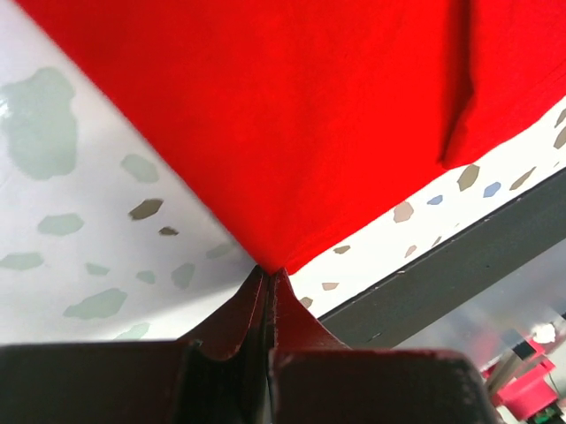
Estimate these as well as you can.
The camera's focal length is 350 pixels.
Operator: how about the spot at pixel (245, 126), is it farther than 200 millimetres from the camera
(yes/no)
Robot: No
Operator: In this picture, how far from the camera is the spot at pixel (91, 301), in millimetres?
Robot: 119 millimetres
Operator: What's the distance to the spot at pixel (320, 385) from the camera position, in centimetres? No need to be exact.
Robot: 3 centimetres
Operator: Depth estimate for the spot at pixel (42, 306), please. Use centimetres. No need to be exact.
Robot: 11 centimetres
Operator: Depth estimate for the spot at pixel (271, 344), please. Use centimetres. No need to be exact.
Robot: 7 centimetres
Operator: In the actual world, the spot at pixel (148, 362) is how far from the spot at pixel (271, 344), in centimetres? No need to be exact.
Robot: 4 centimetres
